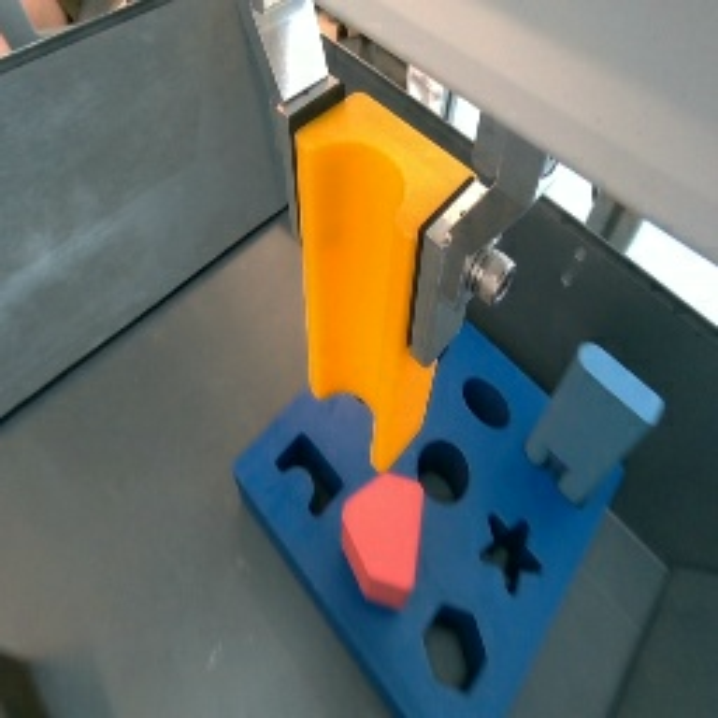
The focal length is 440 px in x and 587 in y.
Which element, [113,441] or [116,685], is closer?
[116,685]

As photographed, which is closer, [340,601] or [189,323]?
[340,601]

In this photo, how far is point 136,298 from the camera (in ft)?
1.512

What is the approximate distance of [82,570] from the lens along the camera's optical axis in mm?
355

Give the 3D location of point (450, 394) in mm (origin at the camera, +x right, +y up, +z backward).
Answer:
(87, -23, -384)

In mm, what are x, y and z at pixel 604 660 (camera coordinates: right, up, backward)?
(200, -178, -341)

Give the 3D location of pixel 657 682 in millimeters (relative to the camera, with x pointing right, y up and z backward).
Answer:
(226, -180, -320)

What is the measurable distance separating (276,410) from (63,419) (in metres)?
0.202

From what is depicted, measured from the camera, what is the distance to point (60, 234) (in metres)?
0.427

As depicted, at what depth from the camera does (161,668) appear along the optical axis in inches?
12.87

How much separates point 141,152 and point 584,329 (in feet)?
1.500

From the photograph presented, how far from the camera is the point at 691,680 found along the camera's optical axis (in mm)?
309

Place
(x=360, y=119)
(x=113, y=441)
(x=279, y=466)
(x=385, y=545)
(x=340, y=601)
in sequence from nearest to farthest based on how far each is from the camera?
(x=360, y=119), (x=385, y=545), (x=340, y=601), (x=279, y=466), (x=113, y=441)

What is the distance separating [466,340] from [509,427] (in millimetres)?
73

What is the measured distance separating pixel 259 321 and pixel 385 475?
0.769 ft

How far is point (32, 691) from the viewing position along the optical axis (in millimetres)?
317

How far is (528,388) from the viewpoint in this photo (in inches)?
15.39

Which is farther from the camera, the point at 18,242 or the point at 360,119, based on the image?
the point at 18,242

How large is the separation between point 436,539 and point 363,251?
0.227 m

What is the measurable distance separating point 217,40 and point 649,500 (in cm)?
56.7

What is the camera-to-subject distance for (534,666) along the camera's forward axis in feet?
1.108

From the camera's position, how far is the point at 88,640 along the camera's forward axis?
333mm

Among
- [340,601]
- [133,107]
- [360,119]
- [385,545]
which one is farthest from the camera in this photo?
[133,107]
